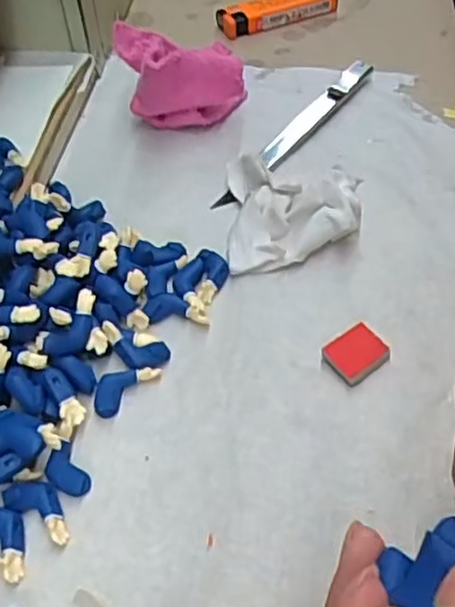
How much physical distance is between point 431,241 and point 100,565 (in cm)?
19.6

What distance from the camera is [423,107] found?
1.253ft

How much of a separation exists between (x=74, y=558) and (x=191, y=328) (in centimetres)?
10.0

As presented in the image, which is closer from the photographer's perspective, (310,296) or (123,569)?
(123,569)

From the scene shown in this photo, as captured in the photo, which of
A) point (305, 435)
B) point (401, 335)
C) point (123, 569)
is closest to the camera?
point (123, 569)

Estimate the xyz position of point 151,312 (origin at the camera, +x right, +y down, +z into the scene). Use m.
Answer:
(-0.031, 0.004, 0.289)

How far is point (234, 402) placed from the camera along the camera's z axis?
26.4cm

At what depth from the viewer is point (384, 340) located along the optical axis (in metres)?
0.278

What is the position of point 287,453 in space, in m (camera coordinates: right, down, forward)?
(0.022, 0.054, 0.250)

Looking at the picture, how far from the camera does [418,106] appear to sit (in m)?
0.383

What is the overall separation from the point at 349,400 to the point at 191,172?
0.502 ft

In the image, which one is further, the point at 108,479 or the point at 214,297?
the point at 214,297

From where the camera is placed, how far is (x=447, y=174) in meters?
0.343

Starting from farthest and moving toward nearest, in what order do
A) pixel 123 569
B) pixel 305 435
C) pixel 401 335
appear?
1. pixel 401 335
2. pixel 305 435
3. pixel 123 569

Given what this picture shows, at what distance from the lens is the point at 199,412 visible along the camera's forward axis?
264 mm

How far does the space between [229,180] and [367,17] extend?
20.2 centimetres

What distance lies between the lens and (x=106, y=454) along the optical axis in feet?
0.832

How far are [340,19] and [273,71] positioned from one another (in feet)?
0.237

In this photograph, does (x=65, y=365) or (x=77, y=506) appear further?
(x=65, y=365)

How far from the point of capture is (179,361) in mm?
280

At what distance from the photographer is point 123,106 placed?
1.278 ft

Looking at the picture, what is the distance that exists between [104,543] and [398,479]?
10.2 cm

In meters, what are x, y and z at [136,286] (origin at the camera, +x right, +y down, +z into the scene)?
(-0.037, -0.007, 0.287)
